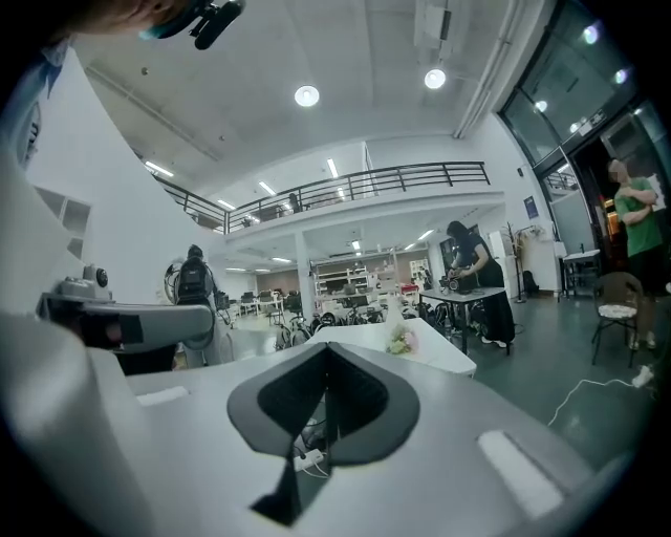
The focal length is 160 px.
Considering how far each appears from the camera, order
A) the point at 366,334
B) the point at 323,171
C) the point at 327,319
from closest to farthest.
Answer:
the point at 366,334, the point at 327,319, the point at 323,171

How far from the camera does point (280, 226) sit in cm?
373.1

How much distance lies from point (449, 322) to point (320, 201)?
11.963 feet

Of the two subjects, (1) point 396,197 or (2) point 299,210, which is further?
(2) point 299,210

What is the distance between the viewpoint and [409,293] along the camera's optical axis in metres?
5.516

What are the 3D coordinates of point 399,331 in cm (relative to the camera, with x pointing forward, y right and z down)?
(57.2, 26.6, 26.4)

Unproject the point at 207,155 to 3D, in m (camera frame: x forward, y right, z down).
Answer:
(3.783, -4.171, -3.641)

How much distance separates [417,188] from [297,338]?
4090mm

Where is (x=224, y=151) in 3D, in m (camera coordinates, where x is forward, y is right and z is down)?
(3.838, -3.463, -3.657)

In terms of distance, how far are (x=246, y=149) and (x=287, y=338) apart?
5325 mm

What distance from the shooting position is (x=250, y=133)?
3.566 metres

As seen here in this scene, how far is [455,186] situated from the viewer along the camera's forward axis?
2.859 m

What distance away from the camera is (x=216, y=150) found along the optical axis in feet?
12.232

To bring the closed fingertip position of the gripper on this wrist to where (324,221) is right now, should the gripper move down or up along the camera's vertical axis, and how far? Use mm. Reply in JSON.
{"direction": "up", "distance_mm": 1050}

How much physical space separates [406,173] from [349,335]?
4.040m

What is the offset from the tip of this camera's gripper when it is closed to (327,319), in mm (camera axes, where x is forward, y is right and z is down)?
(2918, -96, 1013)

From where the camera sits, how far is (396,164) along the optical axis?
3.566 metres

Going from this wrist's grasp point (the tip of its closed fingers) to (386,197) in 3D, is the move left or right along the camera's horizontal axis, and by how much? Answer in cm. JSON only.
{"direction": "right", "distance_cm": 116.7}

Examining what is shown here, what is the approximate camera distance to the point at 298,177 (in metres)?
6.075

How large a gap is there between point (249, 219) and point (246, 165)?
5.842 ft

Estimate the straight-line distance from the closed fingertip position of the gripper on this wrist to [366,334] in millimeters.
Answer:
880

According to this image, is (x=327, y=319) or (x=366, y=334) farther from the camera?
(x=327, y=319)

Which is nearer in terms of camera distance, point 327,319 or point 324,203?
point 327,319

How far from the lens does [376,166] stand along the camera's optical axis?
3.716m

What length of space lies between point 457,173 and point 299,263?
462.6cm

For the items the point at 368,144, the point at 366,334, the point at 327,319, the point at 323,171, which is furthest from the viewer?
the point at 323,171

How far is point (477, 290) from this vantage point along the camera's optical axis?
54.77 inches
